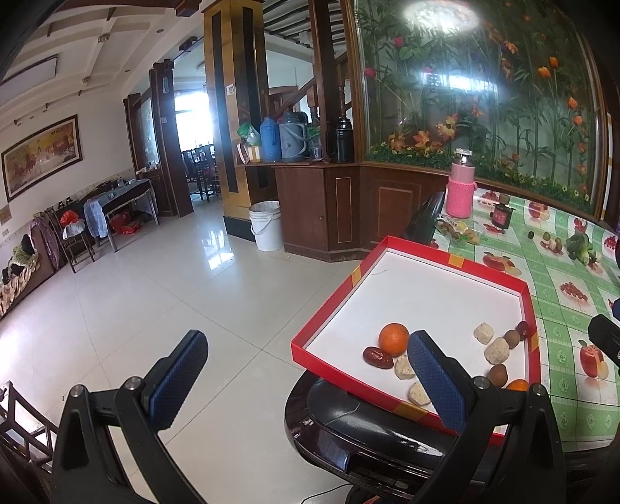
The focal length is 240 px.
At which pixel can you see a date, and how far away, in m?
(377, 358), 0.206 m

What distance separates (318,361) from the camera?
19.4 centimetres

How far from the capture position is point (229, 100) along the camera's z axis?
1617mm

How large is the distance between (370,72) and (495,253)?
143.1cm

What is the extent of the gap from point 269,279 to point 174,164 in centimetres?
260.7

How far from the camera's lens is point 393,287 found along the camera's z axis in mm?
312

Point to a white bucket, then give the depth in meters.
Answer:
(266, 225), 1.928 meters

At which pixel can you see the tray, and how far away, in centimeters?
[333,306], 26.7 centimeters

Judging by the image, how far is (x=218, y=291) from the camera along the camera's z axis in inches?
62.92

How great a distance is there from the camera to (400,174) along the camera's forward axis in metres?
1.342

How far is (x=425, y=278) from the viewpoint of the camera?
32.5 cm

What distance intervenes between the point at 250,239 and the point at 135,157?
135.44 inches

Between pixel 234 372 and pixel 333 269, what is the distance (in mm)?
1006

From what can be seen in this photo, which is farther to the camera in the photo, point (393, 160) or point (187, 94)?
point (187, 94)

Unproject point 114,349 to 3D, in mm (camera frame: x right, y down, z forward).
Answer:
(-1265, 569, 1099)

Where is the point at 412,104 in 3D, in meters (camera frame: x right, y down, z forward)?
(0.645, -0.975, 1.138)

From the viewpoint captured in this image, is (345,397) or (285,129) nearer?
(345,397)

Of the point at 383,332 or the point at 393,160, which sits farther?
the point at 393,160

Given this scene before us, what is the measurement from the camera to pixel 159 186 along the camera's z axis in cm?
311.9

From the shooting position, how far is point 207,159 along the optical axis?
363.8 centimetres
